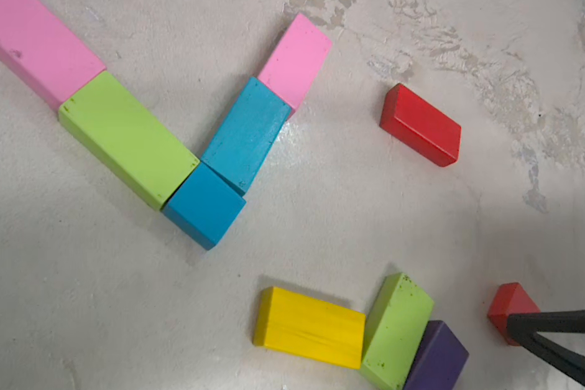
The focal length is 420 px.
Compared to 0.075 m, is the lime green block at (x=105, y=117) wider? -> no
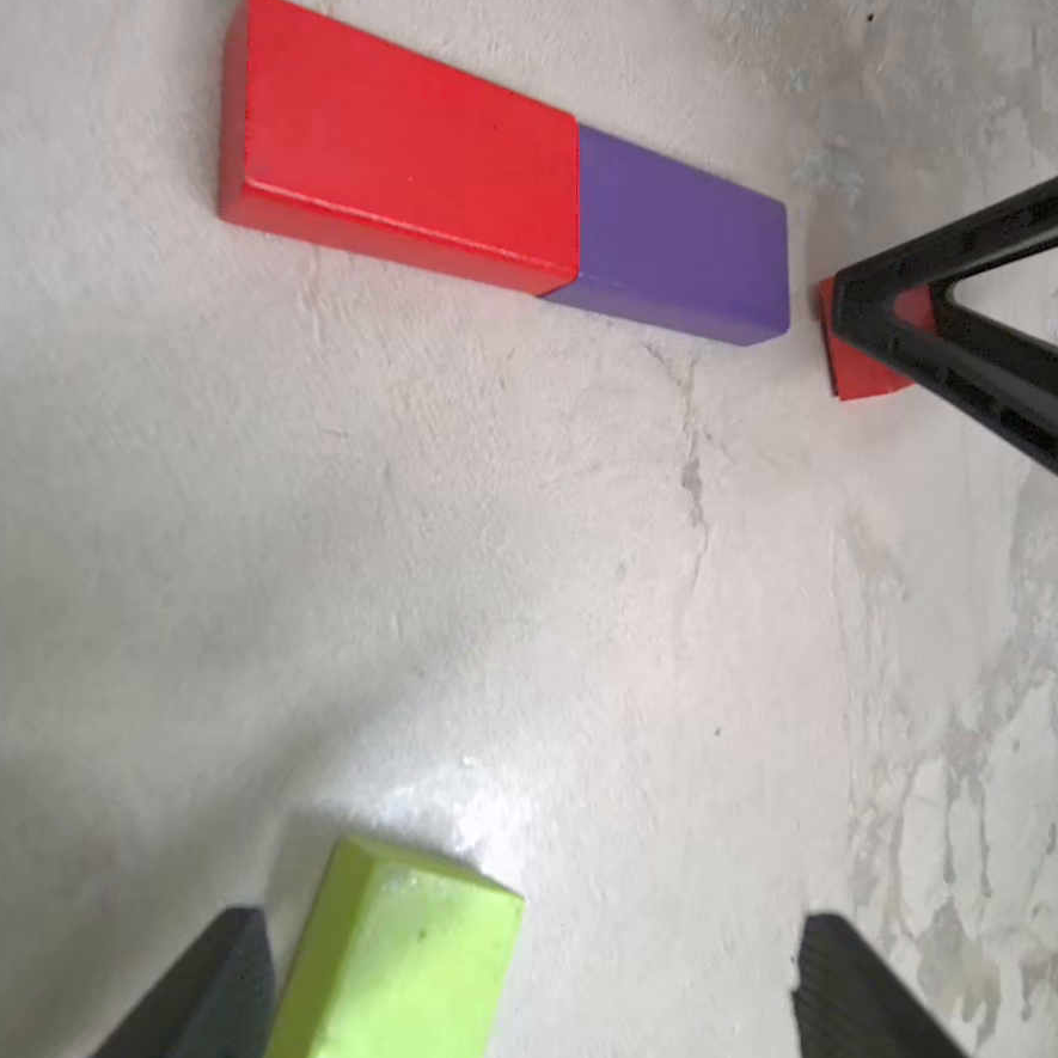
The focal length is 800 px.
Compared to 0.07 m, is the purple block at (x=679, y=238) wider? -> no
